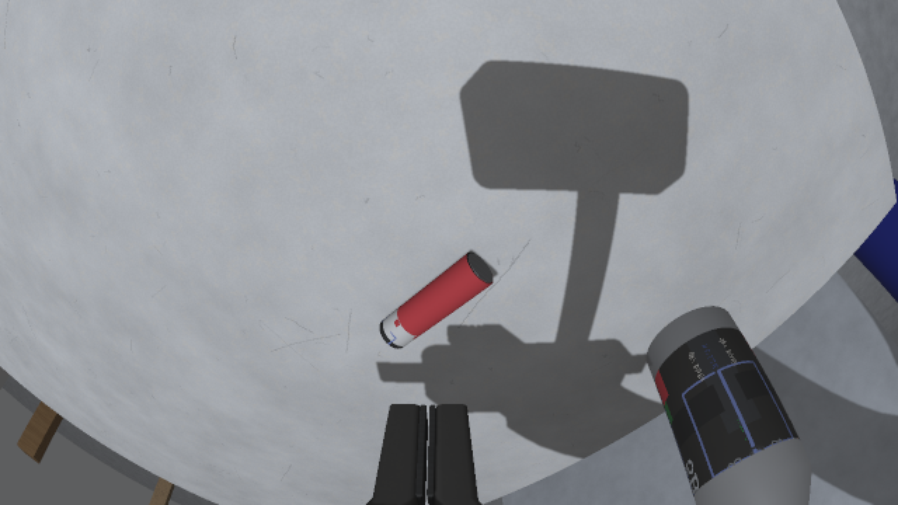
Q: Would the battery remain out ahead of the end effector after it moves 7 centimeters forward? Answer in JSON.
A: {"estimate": false}
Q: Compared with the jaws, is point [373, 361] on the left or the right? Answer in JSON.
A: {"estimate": "left"}
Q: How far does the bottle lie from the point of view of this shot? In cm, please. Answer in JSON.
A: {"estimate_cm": 11.9}
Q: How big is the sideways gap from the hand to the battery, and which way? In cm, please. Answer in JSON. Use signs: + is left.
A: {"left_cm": -0.2}
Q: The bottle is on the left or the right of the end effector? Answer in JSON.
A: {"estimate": "right"}
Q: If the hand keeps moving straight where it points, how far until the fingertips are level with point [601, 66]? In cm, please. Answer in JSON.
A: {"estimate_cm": 5.3}
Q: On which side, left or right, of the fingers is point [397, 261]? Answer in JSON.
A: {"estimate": "left"}
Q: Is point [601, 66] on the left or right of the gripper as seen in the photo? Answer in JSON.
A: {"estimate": "right"}
